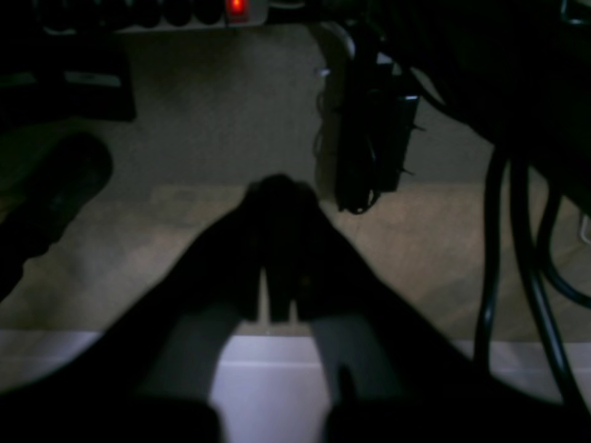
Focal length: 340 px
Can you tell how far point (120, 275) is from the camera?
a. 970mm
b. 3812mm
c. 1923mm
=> a
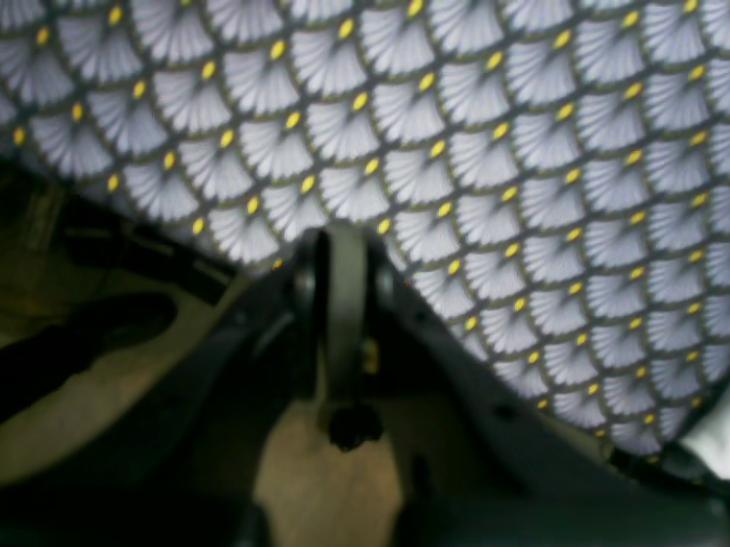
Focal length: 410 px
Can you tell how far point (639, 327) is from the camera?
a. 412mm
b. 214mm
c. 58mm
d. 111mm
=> b
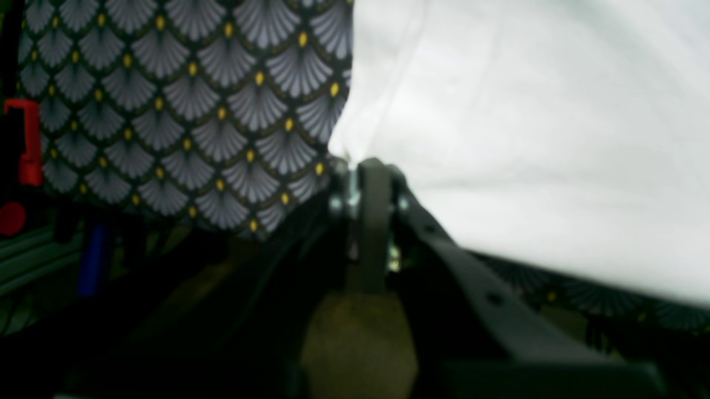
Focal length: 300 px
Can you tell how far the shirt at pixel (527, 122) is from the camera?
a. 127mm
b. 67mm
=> a
